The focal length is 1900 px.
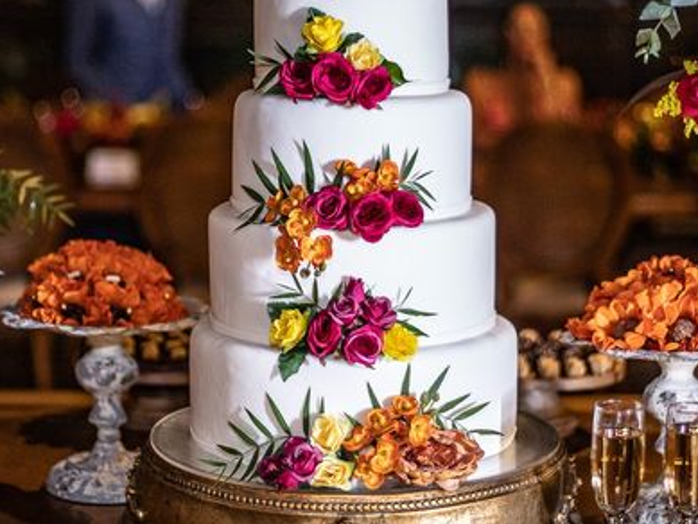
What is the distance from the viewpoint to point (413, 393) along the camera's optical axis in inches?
122

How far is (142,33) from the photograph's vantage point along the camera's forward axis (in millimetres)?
8660

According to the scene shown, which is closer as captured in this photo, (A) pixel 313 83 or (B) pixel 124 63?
(A) pixel 313 83

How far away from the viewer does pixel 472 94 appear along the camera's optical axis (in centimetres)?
843

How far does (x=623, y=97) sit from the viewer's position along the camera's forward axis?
368 inches

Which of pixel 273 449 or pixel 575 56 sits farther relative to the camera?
pixel 575 56

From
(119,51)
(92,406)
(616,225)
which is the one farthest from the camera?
(119,51)

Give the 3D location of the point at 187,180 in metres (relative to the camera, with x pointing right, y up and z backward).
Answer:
(-0.52, 0.27, -6.18)

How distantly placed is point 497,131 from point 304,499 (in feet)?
15.2

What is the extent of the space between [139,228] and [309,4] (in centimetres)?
452

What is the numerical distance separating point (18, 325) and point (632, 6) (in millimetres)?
6177

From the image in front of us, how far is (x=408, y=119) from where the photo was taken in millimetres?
3072

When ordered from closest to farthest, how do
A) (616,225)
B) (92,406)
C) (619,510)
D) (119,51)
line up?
(619,510)
(92,406)
(616,225)
(119,51)

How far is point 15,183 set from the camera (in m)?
3.88

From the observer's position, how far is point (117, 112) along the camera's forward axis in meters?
7.53

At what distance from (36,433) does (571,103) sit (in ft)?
15.3

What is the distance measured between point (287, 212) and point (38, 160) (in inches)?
132

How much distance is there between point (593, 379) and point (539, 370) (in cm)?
11

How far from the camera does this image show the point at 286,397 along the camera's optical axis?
10.2 ft

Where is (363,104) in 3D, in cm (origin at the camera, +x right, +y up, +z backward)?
(2, 25, -305)

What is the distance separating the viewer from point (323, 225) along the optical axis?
3039 millimetres

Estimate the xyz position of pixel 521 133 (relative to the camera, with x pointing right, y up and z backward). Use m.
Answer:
(0.52, 0.39, -5.79)

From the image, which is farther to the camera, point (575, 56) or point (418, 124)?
point (575, 56)
